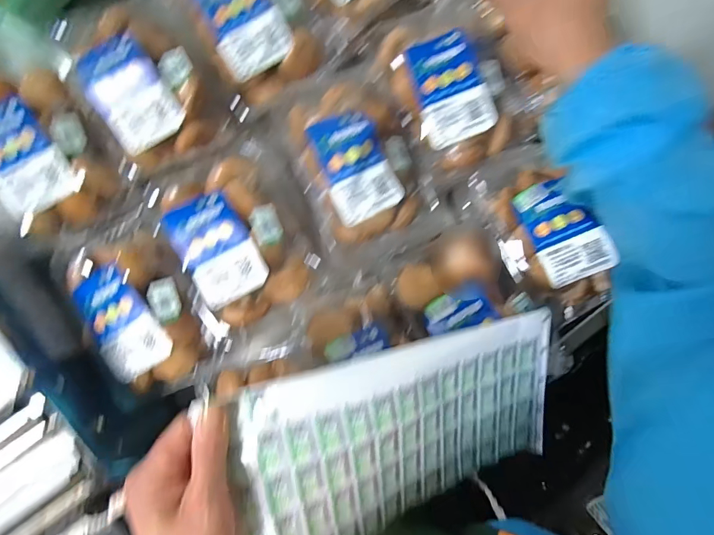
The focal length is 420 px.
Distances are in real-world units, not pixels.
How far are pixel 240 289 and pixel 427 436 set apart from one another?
20.9 cm

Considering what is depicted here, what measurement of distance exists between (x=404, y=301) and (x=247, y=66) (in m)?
0.281

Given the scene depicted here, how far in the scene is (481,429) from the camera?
1.182 feet

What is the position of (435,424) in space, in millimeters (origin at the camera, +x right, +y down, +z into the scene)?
(61, 123, 328)

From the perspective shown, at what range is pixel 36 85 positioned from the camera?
1.365ft

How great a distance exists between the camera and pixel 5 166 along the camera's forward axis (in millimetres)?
403

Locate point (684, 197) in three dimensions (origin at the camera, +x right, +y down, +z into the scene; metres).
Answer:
(0.209, -0.044, 0.270)

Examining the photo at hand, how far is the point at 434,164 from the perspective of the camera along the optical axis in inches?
17.05

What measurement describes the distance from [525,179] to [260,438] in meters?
0.354

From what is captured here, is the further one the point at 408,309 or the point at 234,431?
the point at 408,309

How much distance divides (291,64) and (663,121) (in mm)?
335

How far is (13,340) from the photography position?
0.370 m

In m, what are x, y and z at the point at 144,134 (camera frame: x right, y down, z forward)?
(-0.212, -0.132, 0.421)

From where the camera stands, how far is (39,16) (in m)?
0.507

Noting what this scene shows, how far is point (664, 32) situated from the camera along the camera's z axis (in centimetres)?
60.1

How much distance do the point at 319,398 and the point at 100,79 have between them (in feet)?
1.207

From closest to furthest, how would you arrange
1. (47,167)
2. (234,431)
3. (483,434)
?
1. (234,431)
2. (483,434)
3. (47,167)

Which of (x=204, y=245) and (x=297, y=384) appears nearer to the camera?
(x=297, y=384)

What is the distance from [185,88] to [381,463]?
1.251ft

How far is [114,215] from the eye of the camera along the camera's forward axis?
0.448 metres

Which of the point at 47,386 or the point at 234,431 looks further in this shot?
the point at 47,386

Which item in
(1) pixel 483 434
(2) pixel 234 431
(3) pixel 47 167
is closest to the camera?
(2) pixel 234 431

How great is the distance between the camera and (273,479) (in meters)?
0.278
